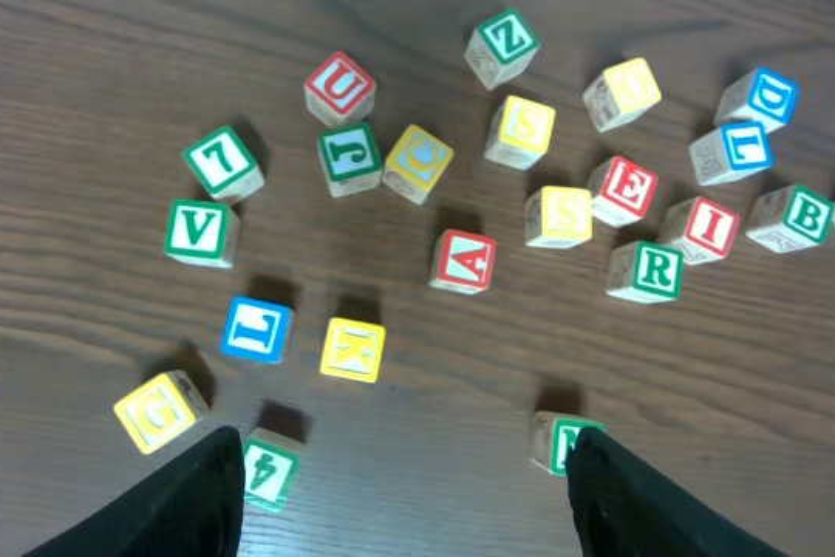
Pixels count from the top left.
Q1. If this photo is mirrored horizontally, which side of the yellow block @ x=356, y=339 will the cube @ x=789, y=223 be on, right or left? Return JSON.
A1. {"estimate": "left"}

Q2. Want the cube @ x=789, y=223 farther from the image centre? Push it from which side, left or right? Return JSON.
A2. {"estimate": "left"}

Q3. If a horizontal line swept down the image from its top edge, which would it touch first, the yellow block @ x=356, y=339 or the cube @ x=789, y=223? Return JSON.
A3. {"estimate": "the cube"}

